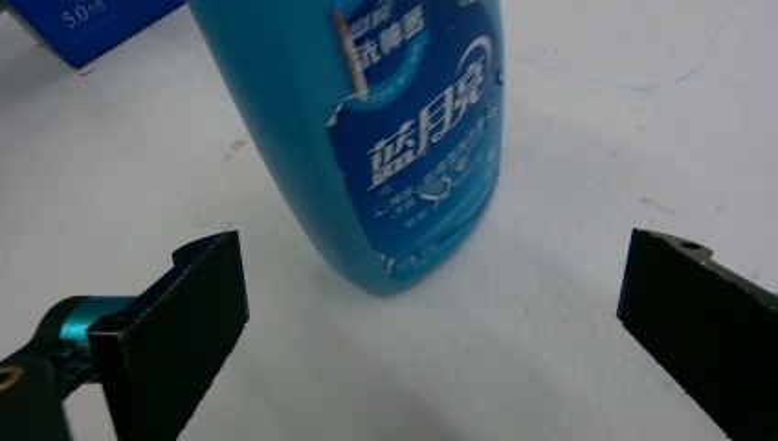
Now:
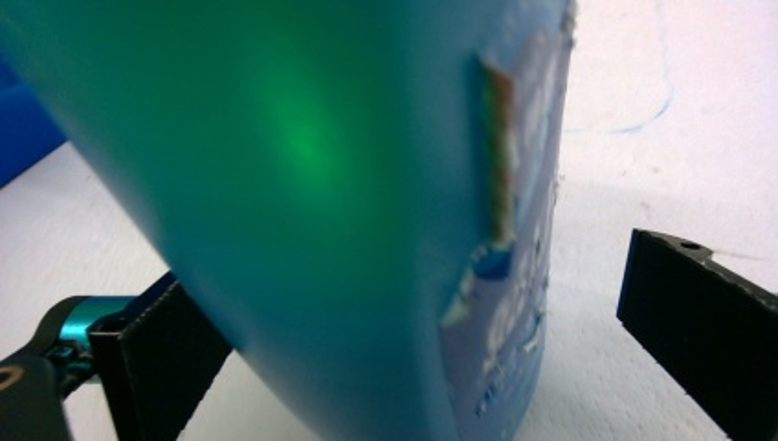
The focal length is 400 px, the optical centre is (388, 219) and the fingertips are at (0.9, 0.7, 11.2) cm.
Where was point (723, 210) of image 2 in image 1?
[676, 172]
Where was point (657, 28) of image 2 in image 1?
out of view
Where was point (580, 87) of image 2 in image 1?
[622, 39]
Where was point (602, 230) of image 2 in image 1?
[566, 164]
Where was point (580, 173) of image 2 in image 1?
[577, 116]
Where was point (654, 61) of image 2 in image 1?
[707, 29]
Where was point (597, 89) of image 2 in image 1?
[636, 44]
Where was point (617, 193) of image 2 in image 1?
[596, 139]
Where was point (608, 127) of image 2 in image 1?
[623, 82]
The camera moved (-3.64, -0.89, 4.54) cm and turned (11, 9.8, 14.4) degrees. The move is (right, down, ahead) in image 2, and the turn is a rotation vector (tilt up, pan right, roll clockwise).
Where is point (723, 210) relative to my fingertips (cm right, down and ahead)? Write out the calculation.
Same point in image 1: (676, 172)
Lens distortion: small
Corrected for the turn = (676, 172) rotated by (-11, -9.8, -14.4) degrees = (570, 195)
Shift in x = 570 − 723 = -153 px
Pixels from centre = 570 − 388 = 182 px
Depth = (focal length × move right − pixels from centre × move ahead) ÷ shift = (400 × (-3.64) − 182 × 4.54) ÷ (-153) = (-1456 − 826.28) ÷ (-153) = -2282.28 ÷ (-153) = 14.9 cm
Right of the camera ≈ 12.6 cm
Down from the camera ≈ -0.4 cm
From the fingertips = (right, down, depth) − fingertips = (12.6, -0.4, 14.9) − (0.9, 0.7, 11.2) = (11.7, -1.1, 3.7) cm
Between the fingers? no
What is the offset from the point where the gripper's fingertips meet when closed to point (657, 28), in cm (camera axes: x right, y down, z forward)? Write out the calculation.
Same point in image 1: out of view, so can't triangulate
Depth by eye ≈ 24.1 cm
Right of the camera ≈ 16.4 cm
Down from the camera ≈ -11.7 cm
From the fingertips = (right, down, depth) − fingertips = (16.4, -11.7, 24.1) − (0.9, 0.7, 11.2) = (15.5, -12.4, 12.9) cm
Between the fingers? no
